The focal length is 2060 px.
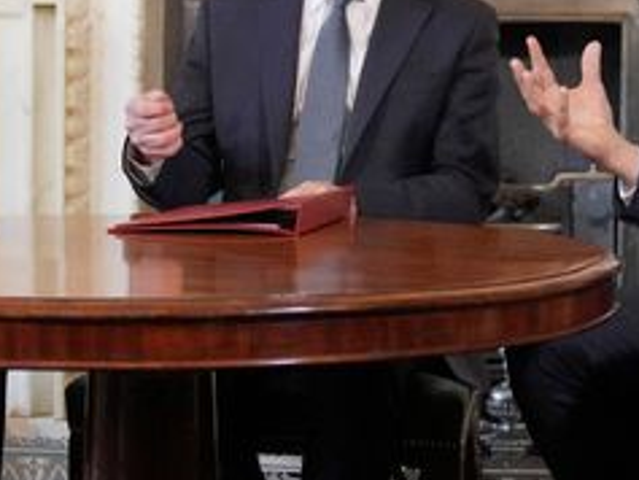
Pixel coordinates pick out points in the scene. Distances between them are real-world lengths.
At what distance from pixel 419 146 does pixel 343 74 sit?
6.0 inches

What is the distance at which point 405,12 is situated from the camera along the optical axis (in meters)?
3.00

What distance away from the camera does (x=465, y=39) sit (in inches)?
118

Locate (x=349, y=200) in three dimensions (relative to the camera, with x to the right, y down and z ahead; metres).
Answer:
(0.04, -0.05, 2.60)

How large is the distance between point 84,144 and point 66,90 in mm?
119

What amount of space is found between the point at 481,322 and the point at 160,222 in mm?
572

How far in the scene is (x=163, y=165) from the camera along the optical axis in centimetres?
296

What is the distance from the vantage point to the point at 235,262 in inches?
80.2

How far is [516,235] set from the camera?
8.19 feet

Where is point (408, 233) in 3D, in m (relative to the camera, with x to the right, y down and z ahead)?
(0.11, -0.01, 2.47)

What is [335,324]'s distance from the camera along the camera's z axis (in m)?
1.78

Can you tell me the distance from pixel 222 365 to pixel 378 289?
0.16 m

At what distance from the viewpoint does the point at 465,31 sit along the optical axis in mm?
3004

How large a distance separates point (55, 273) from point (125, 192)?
226 cm

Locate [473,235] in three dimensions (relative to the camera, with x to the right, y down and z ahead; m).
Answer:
(0.18, 0.00, 2.45)

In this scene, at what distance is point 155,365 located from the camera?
1.74 meters

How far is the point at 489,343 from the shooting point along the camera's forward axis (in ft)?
6.17
